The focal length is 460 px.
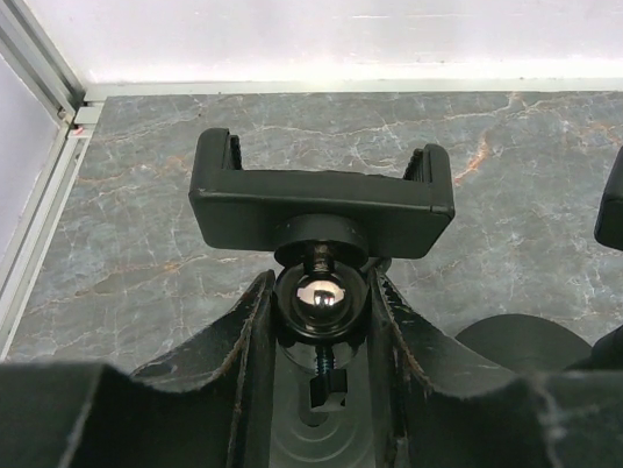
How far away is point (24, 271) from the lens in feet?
1.154

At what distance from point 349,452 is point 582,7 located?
380mm

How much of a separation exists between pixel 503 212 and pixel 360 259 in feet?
0.773

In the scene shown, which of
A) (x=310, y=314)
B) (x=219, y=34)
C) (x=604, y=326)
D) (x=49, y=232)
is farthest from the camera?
(x=219, y=34)

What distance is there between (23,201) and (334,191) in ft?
1.272

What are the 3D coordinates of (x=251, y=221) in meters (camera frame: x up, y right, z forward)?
(0.004, -0.019, 0.144)

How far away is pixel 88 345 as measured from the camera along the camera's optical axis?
0.315 metres

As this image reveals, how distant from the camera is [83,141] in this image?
423 mm

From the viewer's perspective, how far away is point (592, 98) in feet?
1.250

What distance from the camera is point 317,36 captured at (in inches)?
15.72

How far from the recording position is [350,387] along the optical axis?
0.268 m

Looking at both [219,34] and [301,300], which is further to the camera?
[219,34]

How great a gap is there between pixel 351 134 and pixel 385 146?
0.031 m

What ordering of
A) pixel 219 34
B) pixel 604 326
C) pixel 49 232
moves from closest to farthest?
pixel 604 326 < pixel 49 232 < pixel 219 34

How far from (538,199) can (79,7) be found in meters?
0.412

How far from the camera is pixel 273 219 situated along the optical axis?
141 millimetres

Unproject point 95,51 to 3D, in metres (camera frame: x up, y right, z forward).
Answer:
(0.172, -0.203, 0.433)

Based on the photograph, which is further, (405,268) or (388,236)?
(405,268)

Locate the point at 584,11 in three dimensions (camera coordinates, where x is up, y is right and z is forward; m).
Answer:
(0.183, 0.224, 0.358)

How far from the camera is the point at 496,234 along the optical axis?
1.071ft

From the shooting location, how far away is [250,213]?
0.140 m

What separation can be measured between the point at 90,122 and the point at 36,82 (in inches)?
2.45

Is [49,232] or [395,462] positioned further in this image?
[49,232]
